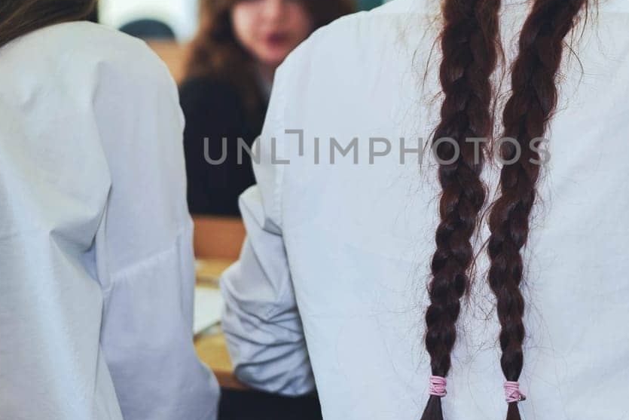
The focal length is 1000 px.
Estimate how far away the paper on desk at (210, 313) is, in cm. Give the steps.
Edges: (199, 284), (198, 336)
Actual span ≈ 7.9 cm
Span in pixels = √((199 − 198)² + (336 − 284)²) = 52 px
Distance = focal length × actual span / span in pixels = 1000 × 7.9 / 52 = 151.9 cm
